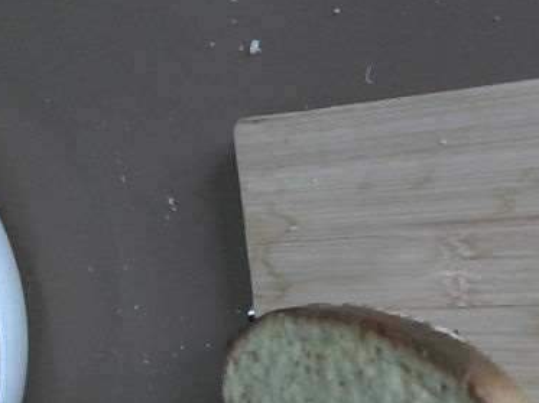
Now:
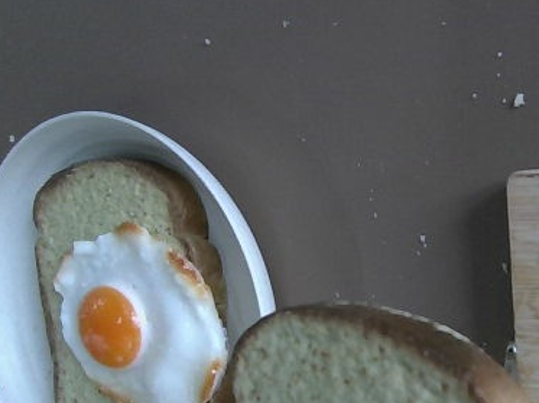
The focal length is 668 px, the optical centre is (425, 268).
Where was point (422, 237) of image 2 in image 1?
[170, 200]
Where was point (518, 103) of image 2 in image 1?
[254, 50]
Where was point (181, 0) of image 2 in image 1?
out of view
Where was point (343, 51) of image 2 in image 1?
[81, 2]
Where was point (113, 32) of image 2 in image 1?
out of view
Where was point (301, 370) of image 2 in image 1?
moved
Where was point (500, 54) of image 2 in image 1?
out of view
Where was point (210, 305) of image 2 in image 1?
out of view
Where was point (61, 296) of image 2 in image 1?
out of view
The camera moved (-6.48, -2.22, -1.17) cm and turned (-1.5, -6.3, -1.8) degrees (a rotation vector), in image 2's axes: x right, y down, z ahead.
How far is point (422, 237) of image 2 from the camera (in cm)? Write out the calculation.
Same point in image 1: (170, 200)
Lens distortion: small
Corrected for the turn = (170, 200) rotated by (1.5, 6.3, 1.8) degrees = (253, 178)
Shift in x = 253 - 422 = -169 px
Pixels from centre = 253 - 425 = -172 px
Depth = (focal length · move right - pixels from centre · move ahead) / shift = (668 · (-6.48) - (-172) · (-1.17)) / (-169) = (-4328.64 - 201.24) / (-169) = -4529.88 / (-169) = 26.8 cm
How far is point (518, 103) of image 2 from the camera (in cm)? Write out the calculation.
Same point in image 1: (254, 50)
Lens distortion: small
Corrected for the turn = (254, 50) rotated by (1.5, 6.3, 1.8) degrees = (336, 31)
Shift in x = 336 - 518 = -182 px
Pixels from centre = 336 - 425 = -89 px
Depth = (focal length · move right - pixels from centre · move ahead) / shift = (668 · (-6.48) - (-89) · (-1.17)) / (-182) = (-4328.64 - 104.13) / (-182) = -4432.77 / (-182) = 24.4 cm
